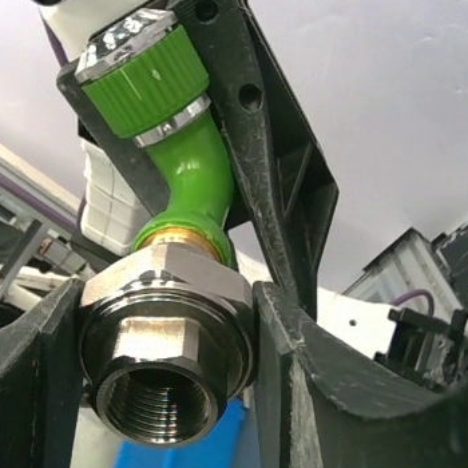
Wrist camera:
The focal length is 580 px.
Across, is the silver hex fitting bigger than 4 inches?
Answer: Nope.
